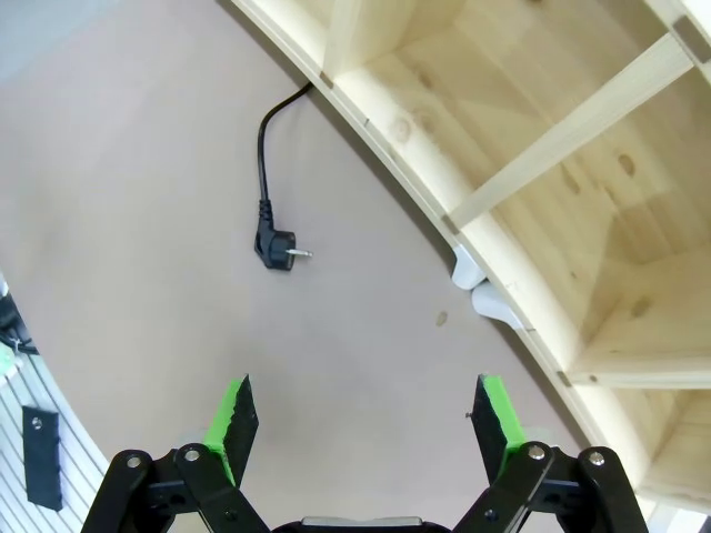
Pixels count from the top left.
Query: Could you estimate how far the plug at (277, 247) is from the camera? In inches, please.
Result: 14.0
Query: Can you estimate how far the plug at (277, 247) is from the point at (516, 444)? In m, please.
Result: 0.295
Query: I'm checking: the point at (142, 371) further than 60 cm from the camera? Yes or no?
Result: no
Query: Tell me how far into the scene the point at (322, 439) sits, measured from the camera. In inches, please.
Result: 14.1
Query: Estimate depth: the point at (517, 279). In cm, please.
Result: 34.8
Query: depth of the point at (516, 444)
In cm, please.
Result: 9.4
